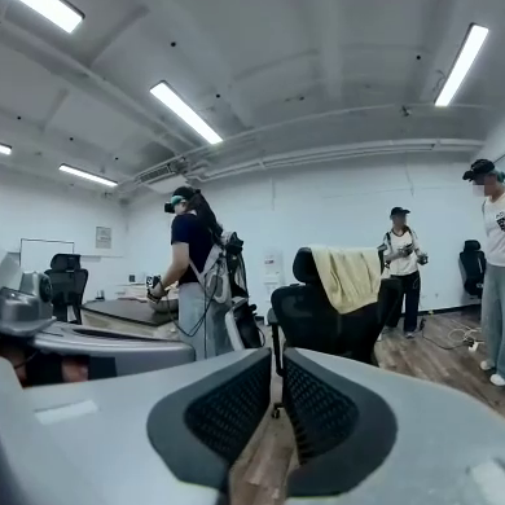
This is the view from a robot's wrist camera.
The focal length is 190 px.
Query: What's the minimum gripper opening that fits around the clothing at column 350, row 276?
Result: Something like 176 mm.
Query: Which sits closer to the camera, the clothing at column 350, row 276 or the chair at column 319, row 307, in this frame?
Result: The nearer one is the clothing.
